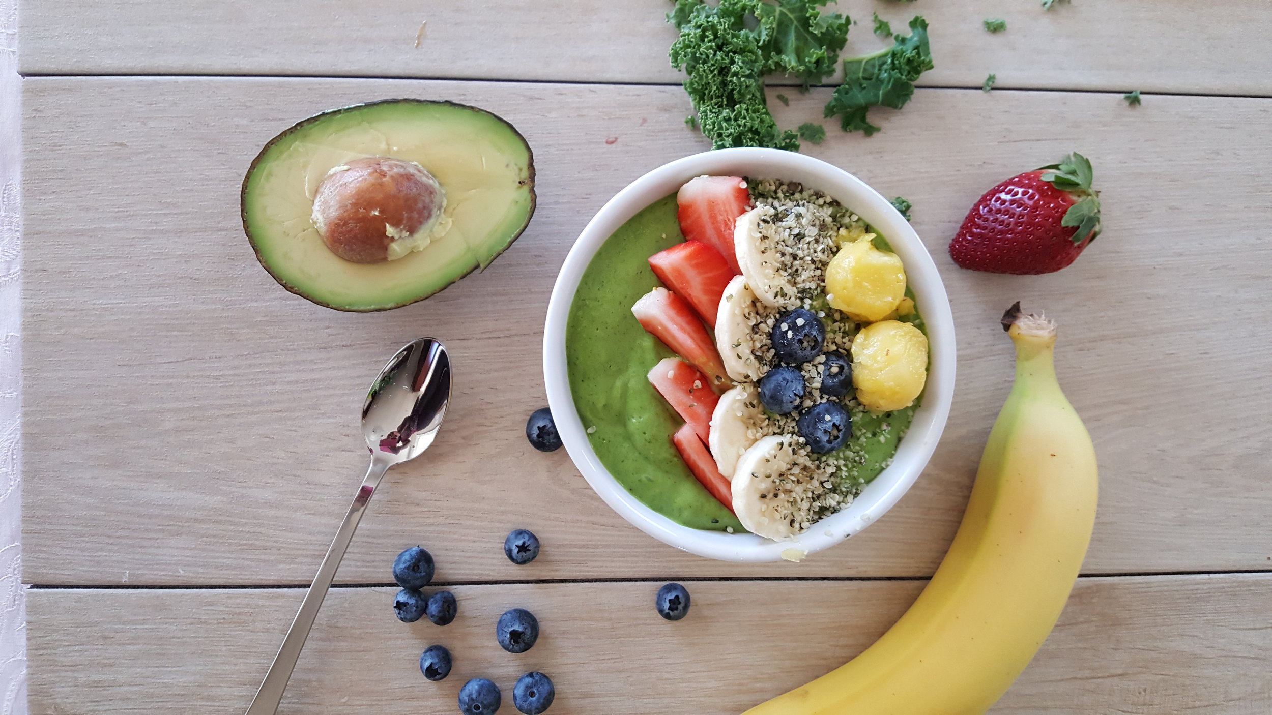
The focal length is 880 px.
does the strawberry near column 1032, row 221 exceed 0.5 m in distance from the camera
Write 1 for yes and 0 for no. 0
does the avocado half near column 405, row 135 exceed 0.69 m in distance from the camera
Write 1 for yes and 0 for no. 0
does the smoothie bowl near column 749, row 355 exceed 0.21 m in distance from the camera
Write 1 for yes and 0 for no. 1
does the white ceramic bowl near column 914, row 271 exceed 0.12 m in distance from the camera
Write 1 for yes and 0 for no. 1
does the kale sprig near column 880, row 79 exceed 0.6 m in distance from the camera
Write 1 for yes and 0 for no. 0
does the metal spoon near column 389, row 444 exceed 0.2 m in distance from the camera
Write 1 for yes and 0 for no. 1
